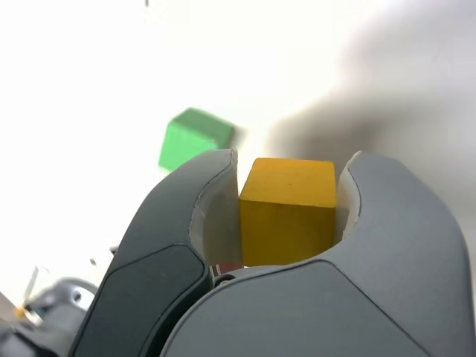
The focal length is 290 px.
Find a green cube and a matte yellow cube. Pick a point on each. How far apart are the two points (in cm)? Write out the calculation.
Green cube: pixel (195, 132), depth ≈ 20.4 cm
Matte yellow cube: pixel (288, 193), depth ≈ 11.9 cm
Difference across the image ≈ 6.3 cm
Depth difference = 20.4 − 11.9 = 8.5 cm
Straight-line distance = √(difference across the image² + depth difference²) = √(6.3² + 8.5²) = 10.6 cm
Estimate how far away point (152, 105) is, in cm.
24.2
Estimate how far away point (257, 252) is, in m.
0.128
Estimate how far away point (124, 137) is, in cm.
26.4
